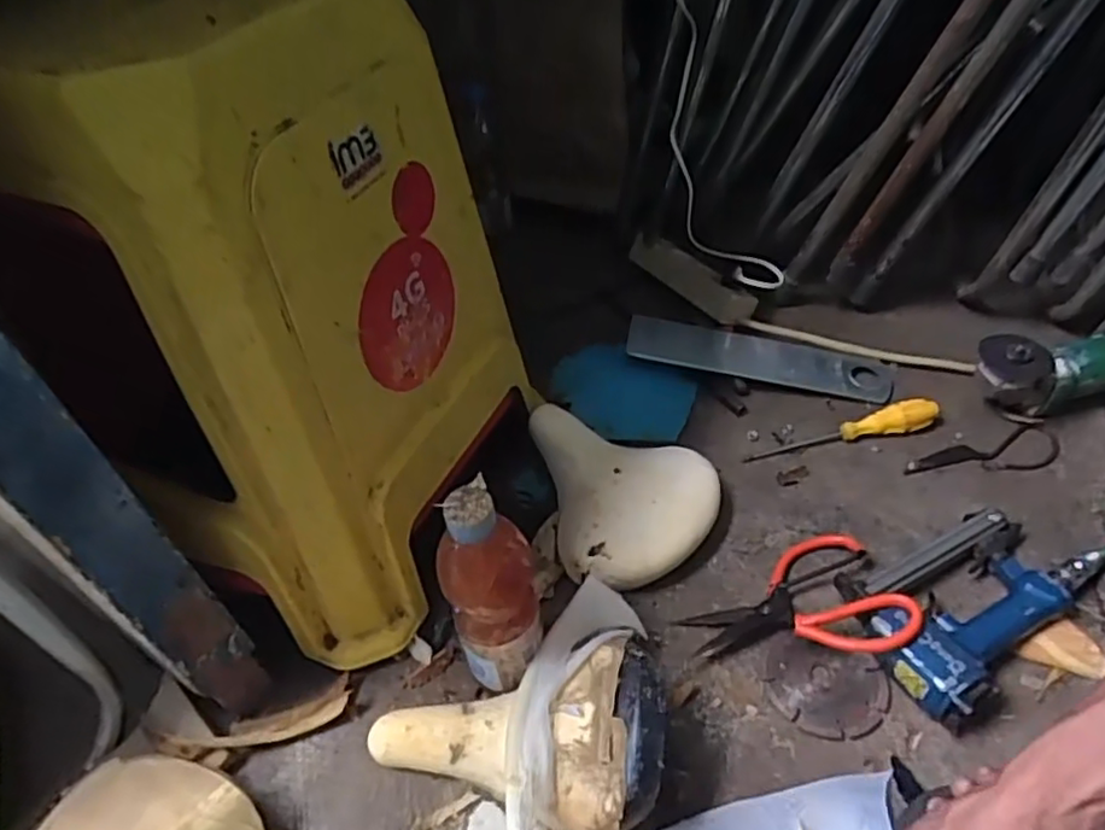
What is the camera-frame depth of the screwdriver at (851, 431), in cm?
77.1
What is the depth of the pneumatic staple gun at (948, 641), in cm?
62.7
